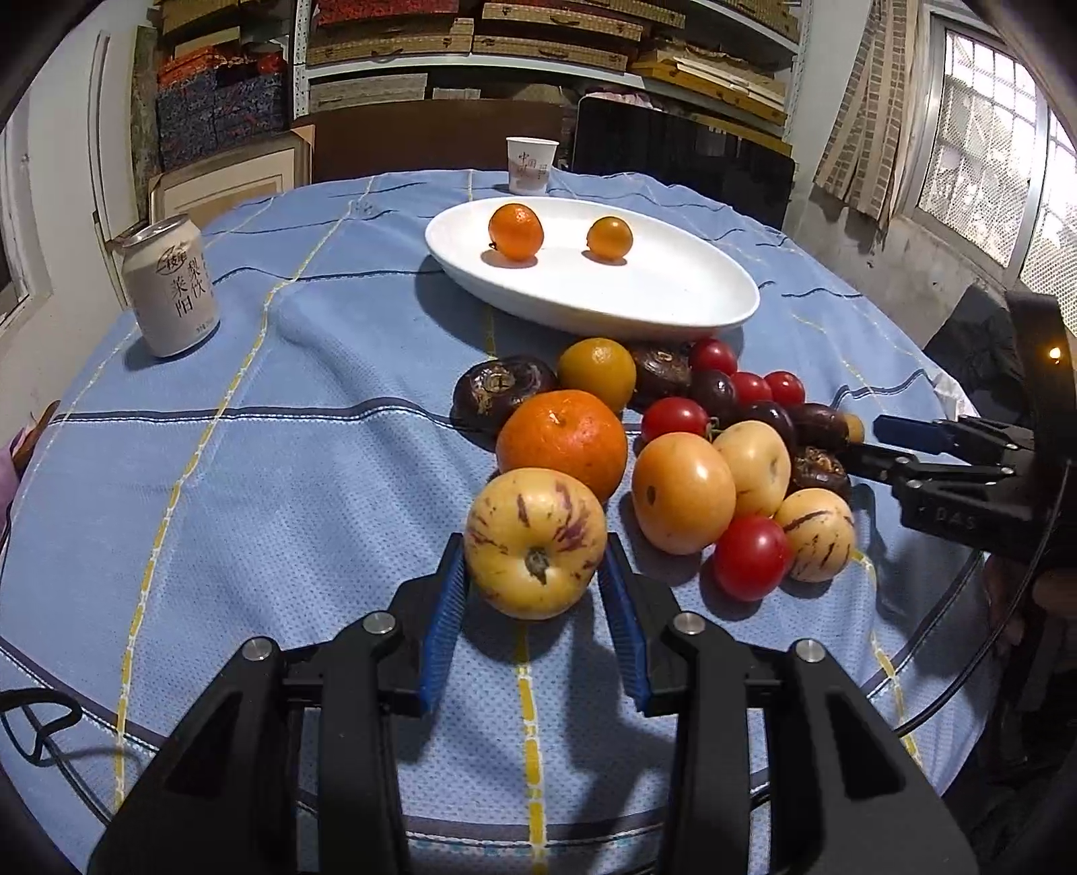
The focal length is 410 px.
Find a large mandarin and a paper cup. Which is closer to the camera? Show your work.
Large mandarin: pixel (563, 441), depth ~ 13.4 cm
Paper cup: pixel (530, 163), depth ~ 46.6 cm
Depths: 13.4 < 46.6
Closer to the camera: large mandarin
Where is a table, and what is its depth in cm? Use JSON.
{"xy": [236, 472], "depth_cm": 14.9}
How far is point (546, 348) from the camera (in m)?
0.235
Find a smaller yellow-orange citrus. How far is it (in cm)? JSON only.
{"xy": [598, 372], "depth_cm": 17.8}
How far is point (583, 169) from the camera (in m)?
1.156
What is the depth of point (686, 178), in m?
1.212
